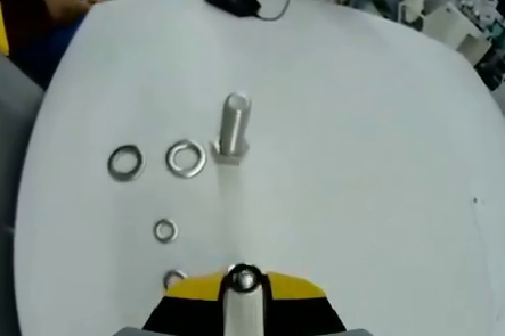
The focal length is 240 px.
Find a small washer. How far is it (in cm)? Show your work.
Location: (184, 146)
Edge pixels: (171, 172), (199, 145)
Size in pixels = √((199 - 171)² + (172 - 145)²) = 39 px
Physical size ≈ 3.5 cm
Depth = focal length · physical size / size in pixels = 240 · 3.5 / 39 = 21.5 cm
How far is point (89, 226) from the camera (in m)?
0.173
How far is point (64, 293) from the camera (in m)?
0.144
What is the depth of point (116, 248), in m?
0.169
